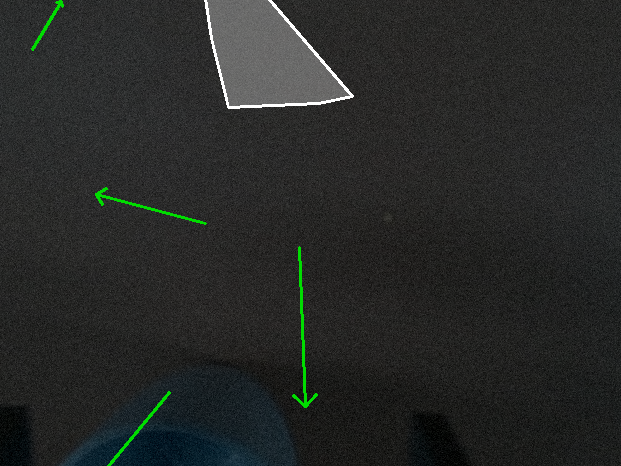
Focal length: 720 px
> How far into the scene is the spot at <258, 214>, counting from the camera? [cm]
29.1
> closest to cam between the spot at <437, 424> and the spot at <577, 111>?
spot at <437, 424>
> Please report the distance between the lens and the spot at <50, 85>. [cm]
28.4
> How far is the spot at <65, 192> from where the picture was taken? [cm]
28.9
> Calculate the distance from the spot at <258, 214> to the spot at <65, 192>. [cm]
8.0
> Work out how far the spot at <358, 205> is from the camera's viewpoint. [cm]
29.2
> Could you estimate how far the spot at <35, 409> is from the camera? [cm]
29.7
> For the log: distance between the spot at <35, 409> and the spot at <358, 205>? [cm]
15.9
